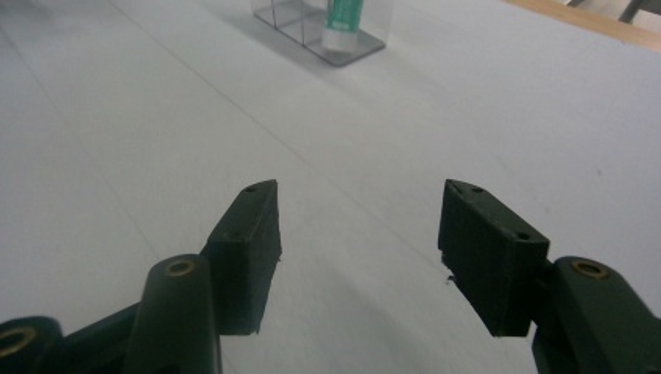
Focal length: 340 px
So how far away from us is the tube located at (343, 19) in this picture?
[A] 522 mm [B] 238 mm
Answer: B
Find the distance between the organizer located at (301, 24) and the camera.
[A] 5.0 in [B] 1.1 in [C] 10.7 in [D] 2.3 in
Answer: C
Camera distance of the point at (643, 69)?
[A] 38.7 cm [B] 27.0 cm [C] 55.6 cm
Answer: B
